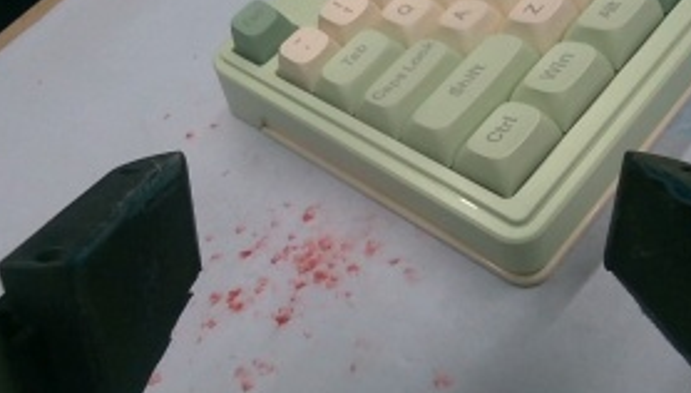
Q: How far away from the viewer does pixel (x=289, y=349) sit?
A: ~15.2 centimetres
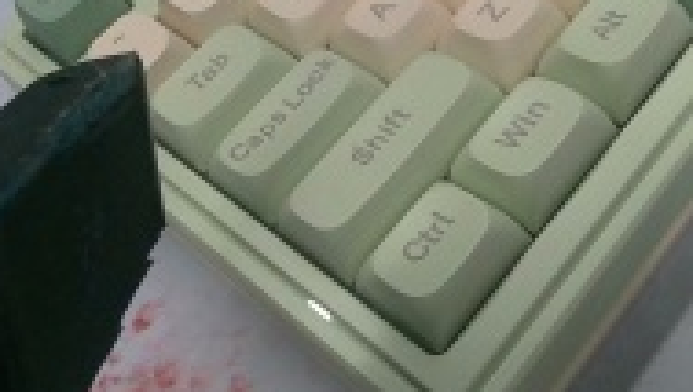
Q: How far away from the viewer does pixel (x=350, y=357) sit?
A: ~12.1 centimetres
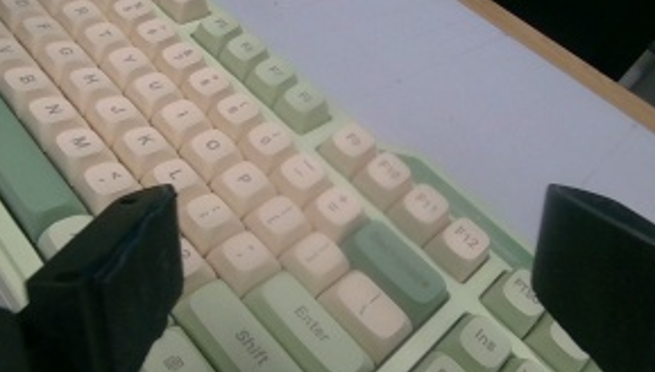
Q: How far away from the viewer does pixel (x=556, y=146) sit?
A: ~30.9 centimetres
